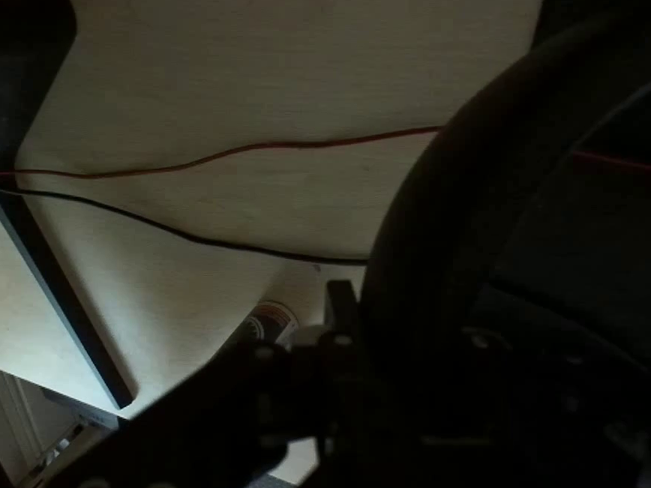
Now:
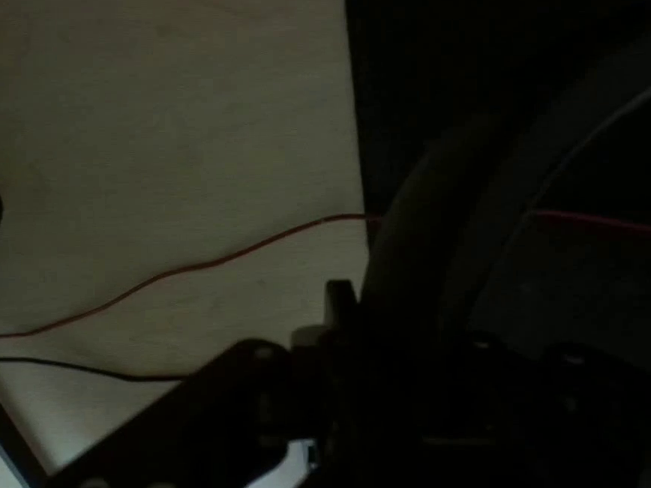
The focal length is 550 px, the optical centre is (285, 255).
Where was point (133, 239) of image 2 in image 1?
[228, 96]
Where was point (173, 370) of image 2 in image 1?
[243, 240]
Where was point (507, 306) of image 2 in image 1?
[637, 247]
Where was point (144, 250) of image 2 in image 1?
[238, 111]
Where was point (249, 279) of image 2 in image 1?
[352, 164]
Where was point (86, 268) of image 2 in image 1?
[167, 118]
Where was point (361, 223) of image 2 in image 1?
hidden
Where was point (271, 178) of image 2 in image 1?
[410, 59]
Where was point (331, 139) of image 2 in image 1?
[499, 27]
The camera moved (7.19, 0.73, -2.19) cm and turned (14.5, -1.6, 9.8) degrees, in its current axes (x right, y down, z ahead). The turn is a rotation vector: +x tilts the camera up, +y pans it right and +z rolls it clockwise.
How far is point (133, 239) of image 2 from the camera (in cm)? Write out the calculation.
Same point in image 1: (228, 96)
Lens distortion: small
Without the rotation = (228, 96) rotated by (-14.5, 1.6, -9.8) degrees = (232, 249)
Shift in x = 232 - 133 = 99 px
Pixels from centre = 232 - 285 = -53 px
Depth = (focal length · move right - pixels from centre · move ahead) / shift = (550 · 7.19 - (-53) · (-2.19)) / 99 = (3954.5 - 116.07) / 99 = 3838.43 / 99 = 38.8 cm
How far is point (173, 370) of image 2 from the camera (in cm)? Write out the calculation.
Same point in image 1: (243, 240)
Lens distortion: small
Without the rotation = (243, 240) rotated by (-14.5, 1.6, -9.8) degrees = (268, 387)
Shift in x = 268 - 173 = 95 px
Pixels from centre = 268 - 285 = -17 px
Depth = (focal length · move right - pixels from centre · move ahead) / shift = (550 · 7.19 - (-17) · (-2.19)) / 95 = (3954.5 - 37.23) / 95 = 3917.27 / 95 = 41.2 cm
